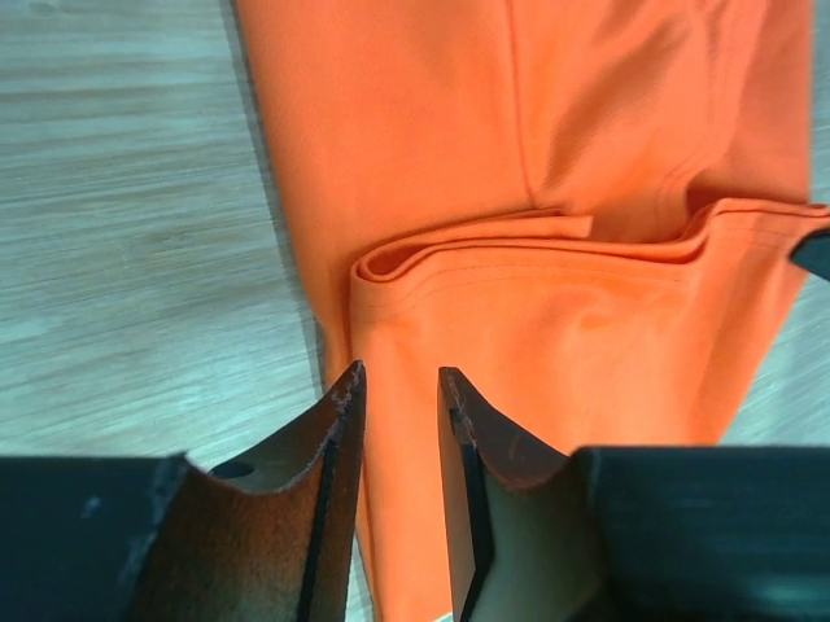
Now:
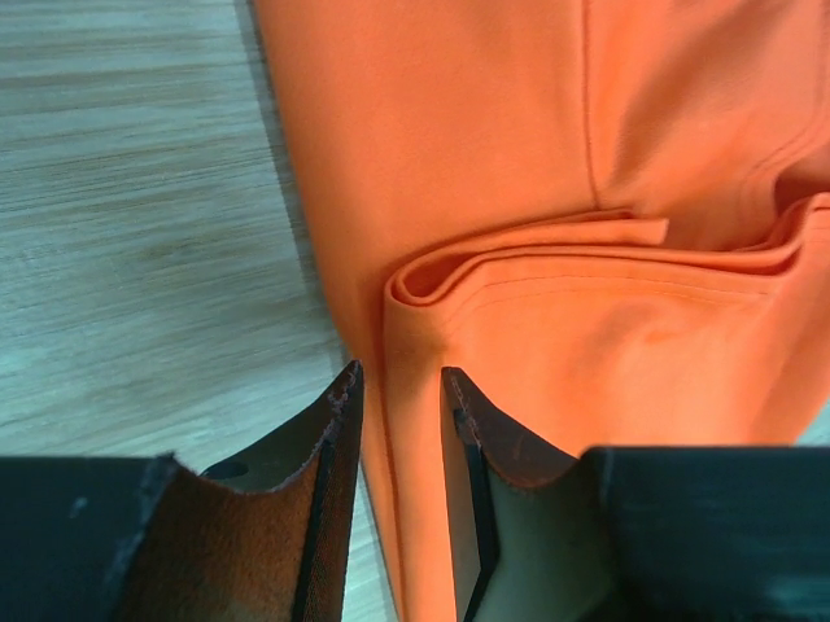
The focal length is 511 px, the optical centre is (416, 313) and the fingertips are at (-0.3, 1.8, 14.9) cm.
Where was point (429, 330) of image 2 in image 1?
[390, 309]
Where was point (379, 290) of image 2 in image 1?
[346, 275]
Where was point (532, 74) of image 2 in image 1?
[471, 96]
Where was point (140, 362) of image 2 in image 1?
[141, 332]
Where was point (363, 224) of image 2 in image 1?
[333, 218]
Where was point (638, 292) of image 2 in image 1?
[572, 280]
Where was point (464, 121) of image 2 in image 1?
[416, 133]
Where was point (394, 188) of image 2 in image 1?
[359, 188]
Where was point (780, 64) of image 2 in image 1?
[678, 93]
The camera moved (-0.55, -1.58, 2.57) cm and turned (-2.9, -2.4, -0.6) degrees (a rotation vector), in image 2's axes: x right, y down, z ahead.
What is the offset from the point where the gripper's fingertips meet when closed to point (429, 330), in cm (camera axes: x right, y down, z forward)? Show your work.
Match in image 1: (390, 309)
Lens distortion: small
Without the rotation = (390, 309) rotated by (2.9, 2.4, 0.6) degrees = (412, 283)
Parallax in y = 283 − 330 = -47 px
Pixels from centre = 283 − 313 = -30 px
Depth = (focal length × move down − pixels from centre × move ahead) / parallax = (511 × (-1.58) − (-30) × 2.57) / (-47) = (-807.38 − (-77.1)) / (-47) = -730.28 / (-47) = 15.5 cm
Right of the camera = (x − centre x) × depth / focal length = (429 − 416) × 15.5 / 511 = 0.4 cm
Down from the camera = (y − centre y) × depth / focal length = (330 − 313) × 15.5 / 511 = 0.5 cm
Offset = (right, down, depth) − fingertips = (0.4, 0.5, 15.5) − (-0.3, 1.8, 14.9) = (0.7, -1.3, 0.6) cm
Between the fingers? maybe
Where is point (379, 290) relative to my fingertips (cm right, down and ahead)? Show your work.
Match in image 1: (346, 275)
Lens distortion: small
Without the rotation = (346, 275) rotated by (2.9, 2.4, 0.6) degrees = (368, 248)
Parallax in y = 248 − 290 = -42 px
Pixels from centre = 248 − 313 = -65 px
Depth = (focal length × move down − pixels from centre × move ahead) / parallax = (511 × (-1.58) − (-65) × 2.57) / (-42) = (-807.38 − (-167.05)) / (-42) = -640.33 / (-42) = 15.2 cm
Right of the camera = (x − centre x) × depth / focal length = (379 − 416) × 15.2 / 511 = -1.1 cm
Down from the camera = (y − centre y) × depth / focal length = (290 − 313) × 15.2 / 511 = -0.7 cm
Offset = (right, down, depth) − fingertips = (-1.1, -0.7, 15.2) − (-0.3, 1.8, 14.9) = (-0.8, -2.5, 0.3) cm
Between the fingers? no
